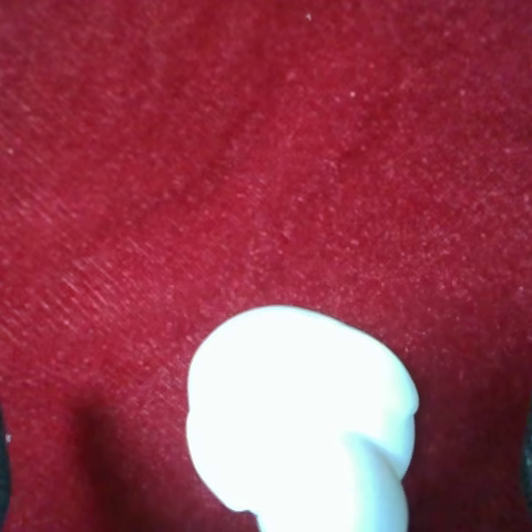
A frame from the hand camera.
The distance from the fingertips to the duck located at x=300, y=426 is 0.007 m.
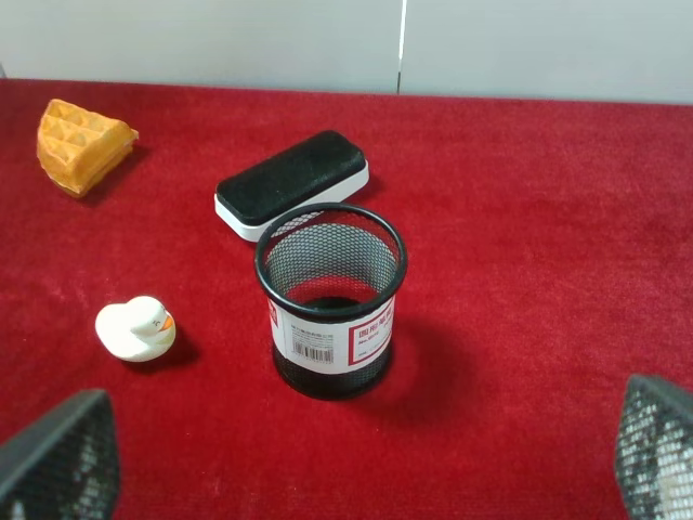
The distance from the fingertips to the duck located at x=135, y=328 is 0.334 m.
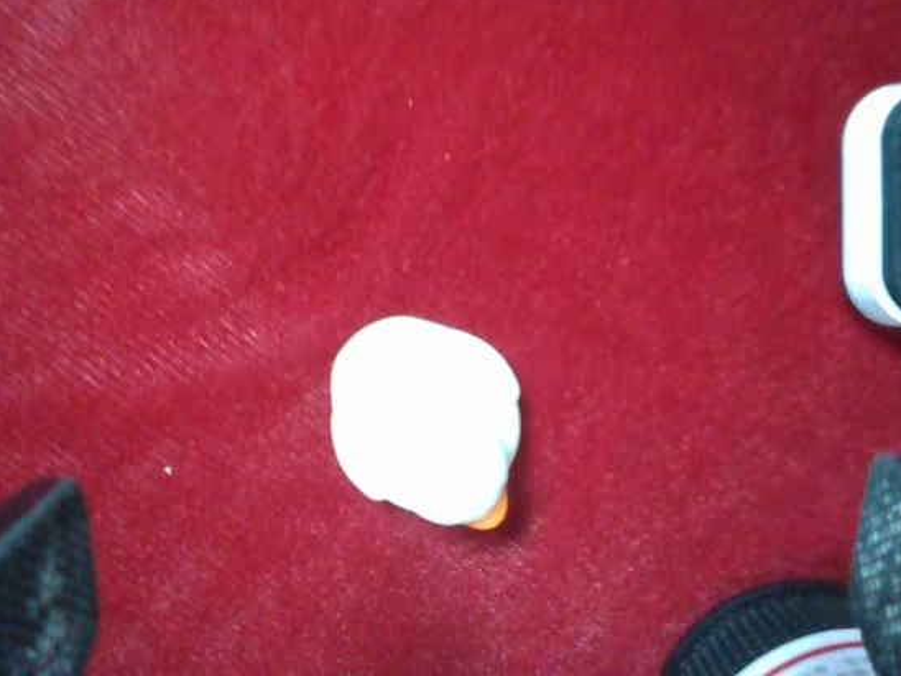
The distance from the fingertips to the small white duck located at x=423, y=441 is 0.102 m.
